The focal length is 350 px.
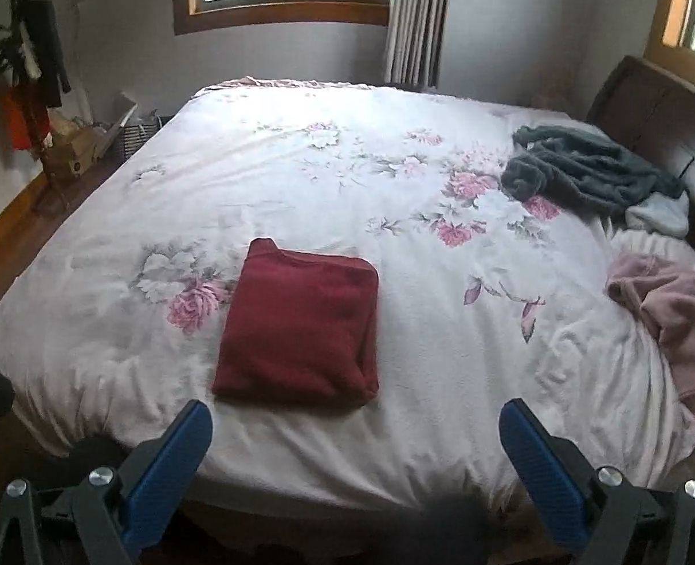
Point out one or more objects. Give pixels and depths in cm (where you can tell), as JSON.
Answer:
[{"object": "crumpled pink garment", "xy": [687, 310]}, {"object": "crumpled dark grey garment", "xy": [590, 172], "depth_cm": 85.6}, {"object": "dark red garment", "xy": [301, 327], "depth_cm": 52.9}, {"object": "floral bedspread", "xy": [412, 287], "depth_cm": 65.1}]

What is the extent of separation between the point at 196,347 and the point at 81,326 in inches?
10.56

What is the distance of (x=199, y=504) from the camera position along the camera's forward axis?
1.536 ft

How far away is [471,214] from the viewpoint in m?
0.826

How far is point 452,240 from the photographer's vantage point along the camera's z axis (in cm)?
75.4

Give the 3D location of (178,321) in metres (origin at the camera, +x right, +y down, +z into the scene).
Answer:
(-0.294, 0.064, 0.560)

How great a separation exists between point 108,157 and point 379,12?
2.110 meters

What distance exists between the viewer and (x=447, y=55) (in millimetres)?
1719

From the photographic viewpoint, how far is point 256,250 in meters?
0.662

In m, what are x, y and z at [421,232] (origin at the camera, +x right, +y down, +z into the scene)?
(0.165, -0.114, 0.775)

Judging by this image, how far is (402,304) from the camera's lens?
0.620 m

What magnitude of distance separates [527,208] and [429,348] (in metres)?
0.557

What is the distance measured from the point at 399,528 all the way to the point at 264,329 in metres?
0.354

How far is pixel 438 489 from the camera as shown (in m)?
0.408

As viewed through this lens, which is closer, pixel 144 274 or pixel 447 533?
pixel 447 533

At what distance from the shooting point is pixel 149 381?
0.479 meters

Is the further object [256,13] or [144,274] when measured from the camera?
[256,13]
